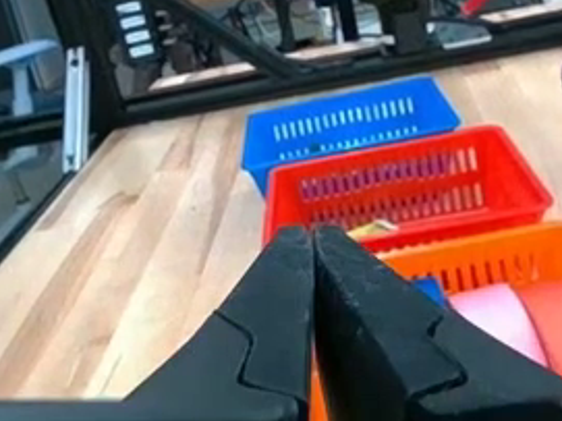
- deeper of point 343,220 and point 254,359: Point 343,220
- true distance point 254,359 to point 343,220: 15.2 in
- closer: point 61,181 or point 189,266: Point 189,266
- sensor-to-point 312,106 distance: 20.7 in
- 3D dist point 312,106 to point 86,206: 9.3 in
- closer one (point 86,206, point 200,380): Point 200,380
